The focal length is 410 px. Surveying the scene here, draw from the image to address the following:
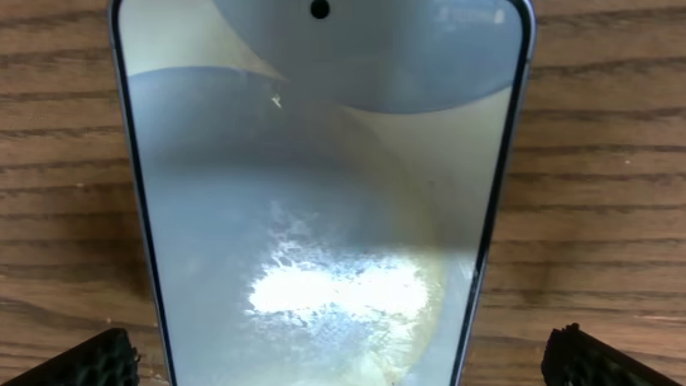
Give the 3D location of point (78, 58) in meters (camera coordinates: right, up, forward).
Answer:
(-0.054, 0.027, 0.082)

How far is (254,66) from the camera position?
7.5 centimetres

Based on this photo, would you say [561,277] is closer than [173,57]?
No

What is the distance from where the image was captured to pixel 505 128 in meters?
0.08

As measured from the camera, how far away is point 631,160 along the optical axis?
0.09 metres

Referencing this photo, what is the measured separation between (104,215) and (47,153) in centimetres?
1.8

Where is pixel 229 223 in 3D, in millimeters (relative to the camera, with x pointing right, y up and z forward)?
(-24, -7, 87)

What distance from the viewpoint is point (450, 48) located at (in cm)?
7.5

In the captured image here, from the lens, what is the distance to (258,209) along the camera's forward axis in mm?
86

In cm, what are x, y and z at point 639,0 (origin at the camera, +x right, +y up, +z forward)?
(5.7, 3.7, 8.0)

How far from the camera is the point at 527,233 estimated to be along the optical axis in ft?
0.33

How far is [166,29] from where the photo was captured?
0.07 m

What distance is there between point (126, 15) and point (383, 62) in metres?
0.05

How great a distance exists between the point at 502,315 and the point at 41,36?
0.405ft

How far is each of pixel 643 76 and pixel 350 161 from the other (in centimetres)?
6.3

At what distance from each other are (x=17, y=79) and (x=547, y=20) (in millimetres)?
108

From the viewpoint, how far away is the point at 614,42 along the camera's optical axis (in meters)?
0.08

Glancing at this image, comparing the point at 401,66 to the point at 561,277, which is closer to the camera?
the point at 401,66

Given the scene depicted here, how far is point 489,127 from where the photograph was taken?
80mm

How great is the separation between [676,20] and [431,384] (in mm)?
96
